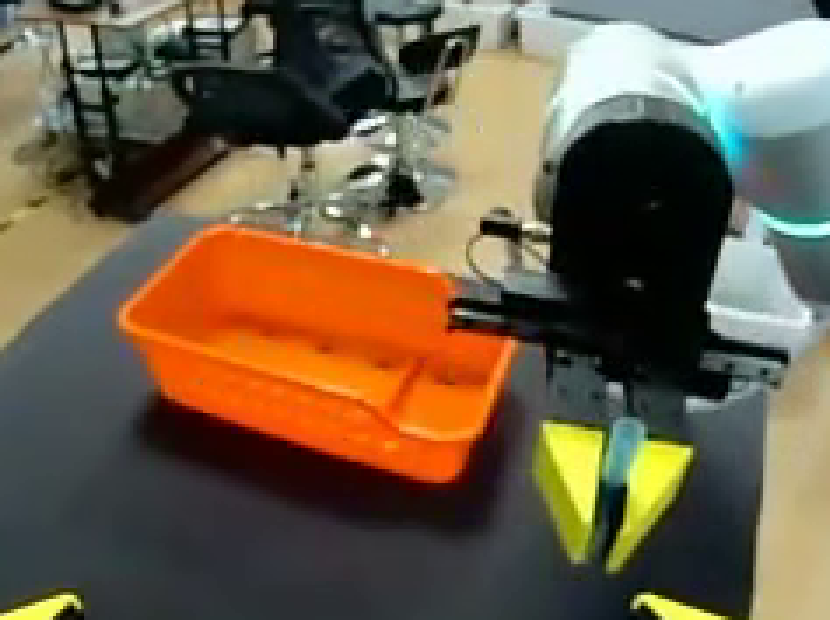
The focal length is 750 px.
Prompt: wondering how long the orange tray at (x=309, y=345) is
Round it. Spell it out.
Response: Thirty-one centimetres.

